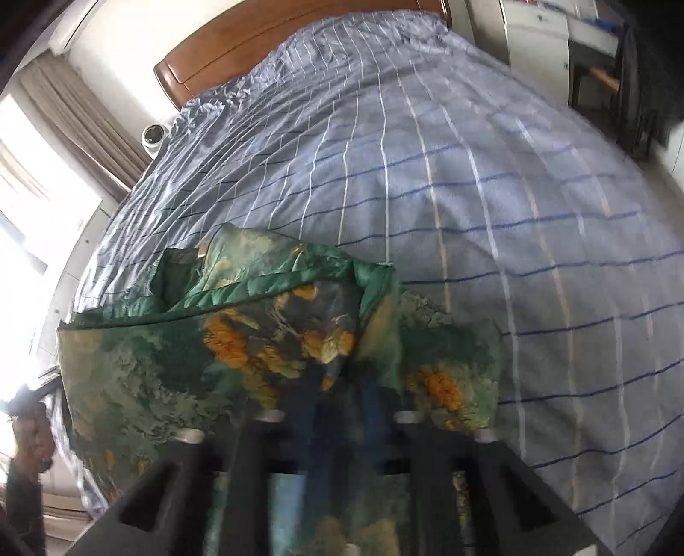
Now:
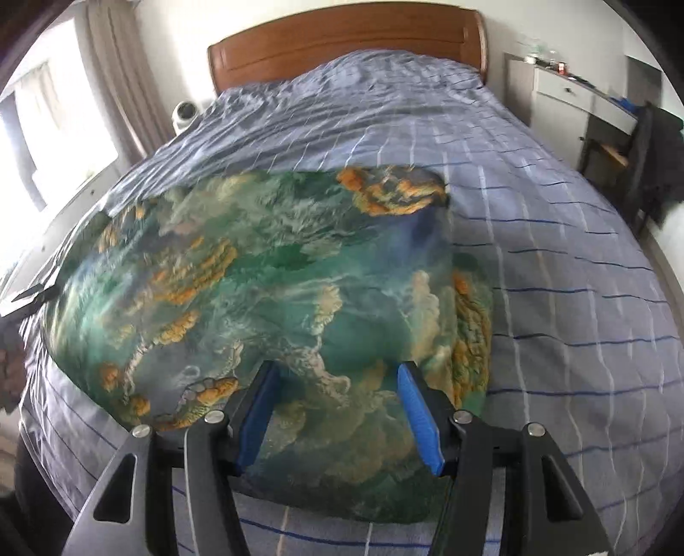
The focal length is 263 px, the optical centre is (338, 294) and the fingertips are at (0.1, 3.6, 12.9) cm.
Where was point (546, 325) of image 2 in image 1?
[563, 378]
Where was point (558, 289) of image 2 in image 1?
[580, 324]
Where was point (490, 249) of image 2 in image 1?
[494, 281]
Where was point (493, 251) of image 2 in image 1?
[495, 281]
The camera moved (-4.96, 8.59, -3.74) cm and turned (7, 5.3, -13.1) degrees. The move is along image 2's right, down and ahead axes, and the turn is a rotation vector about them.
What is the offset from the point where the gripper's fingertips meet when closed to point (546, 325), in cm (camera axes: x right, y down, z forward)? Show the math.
Same point in image 1: (563, 378)
Lens distortion: too large to triangulate
Depth by eye ≈ 17.2 cm
Right of the camera ≈ 17.9 cm
Down from the camera ≈ 2.6 cm
Offset = (right, down, depth) - fingertips = (17.9, 2.6, 17.2) - (0.1, 3.6, 12.9) = (17.8, -1.0, 4.3) cm
Would the fingertips close on that exact spot? no
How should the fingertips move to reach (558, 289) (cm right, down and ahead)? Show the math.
Same point in image 1: (580, 324)
Lens distortion: too large to triangulate
Depth by eye ≈ 18.8 cm
Right of the camera ≈ 21.5 cm
Down from the camera ≈ -0.5 cm
Offset = (right, down, depth) - fingertips = (21.5, -0.5, 18.8) - (0.1, 3.6, 12.9) = (21.4, -4.1, 5.9) cm
Would the fingertips close on that exact spot? no
